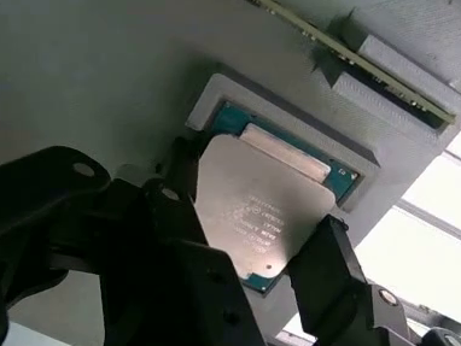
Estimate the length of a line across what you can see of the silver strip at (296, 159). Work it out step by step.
Physical size: about 2.9 cm
Edge pixels: (244, 130), (326, 176)
Size in pixels = sqrt((326 - 244)^2 + (176 - 130)^2) = 94 px
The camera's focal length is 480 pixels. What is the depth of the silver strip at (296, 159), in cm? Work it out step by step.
Distance = focal length * physical size / size in pixels = 480 * 2.9 / 94 = 14.8 cm
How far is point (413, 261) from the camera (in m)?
0.181
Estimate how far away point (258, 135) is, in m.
0.136
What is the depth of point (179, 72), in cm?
14.0
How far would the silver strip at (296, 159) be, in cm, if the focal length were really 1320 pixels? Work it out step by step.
Distance = focal length * physical size / size in pixels = 1320 * 2.9 / 94 = 40.7 cm
